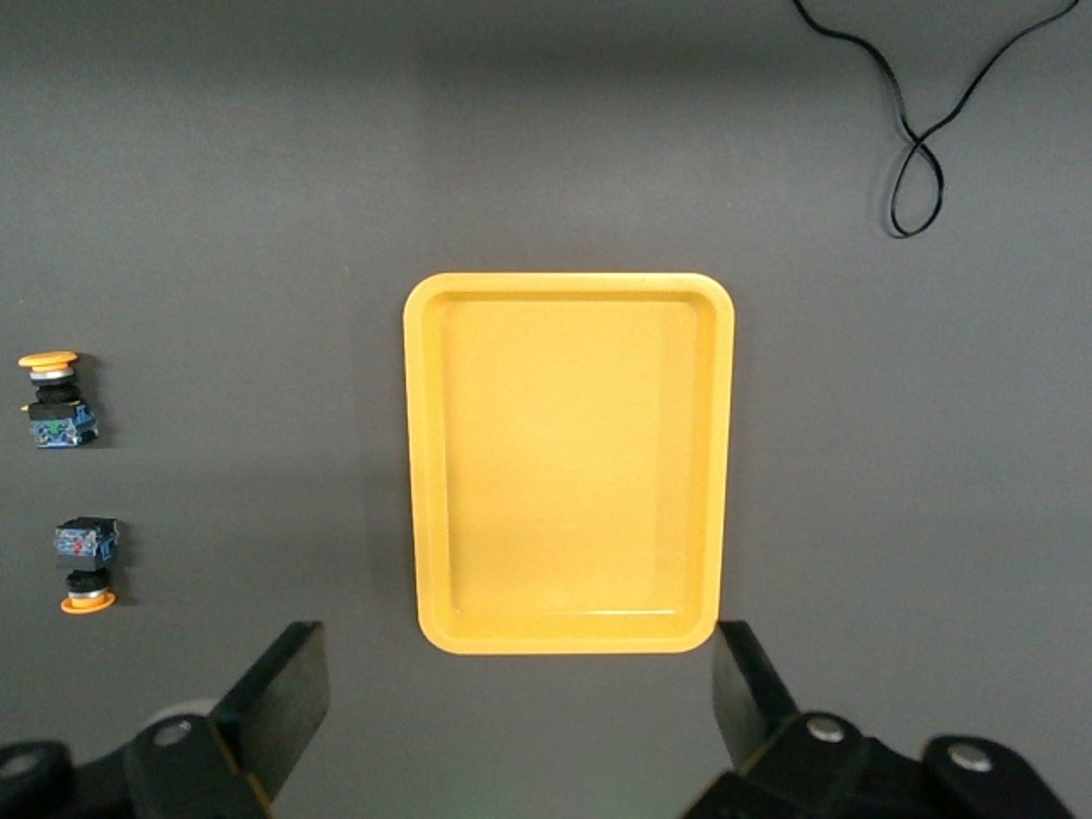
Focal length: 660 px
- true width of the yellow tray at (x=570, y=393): 26 cm
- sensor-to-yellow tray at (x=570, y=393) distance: 57 cm
